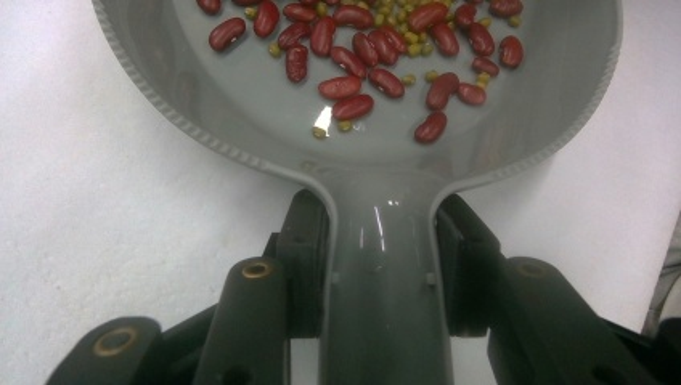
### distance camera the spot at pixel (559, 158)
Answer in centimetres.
Somewhere near 14.0 centimetres.

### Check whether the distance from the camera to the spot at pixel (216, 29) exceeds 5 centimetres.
yep

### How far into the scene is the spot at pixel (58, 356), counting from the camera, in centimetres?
I'd estimate 10.0 centimetres.

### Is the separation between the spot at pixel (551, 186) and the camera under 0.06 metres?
nope

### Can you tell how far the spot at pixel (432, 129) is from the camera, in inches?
Somewhere near 4.1 inches.

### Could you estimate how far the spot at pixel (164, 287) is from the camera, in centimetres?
The depth is 10.9 centimetres.

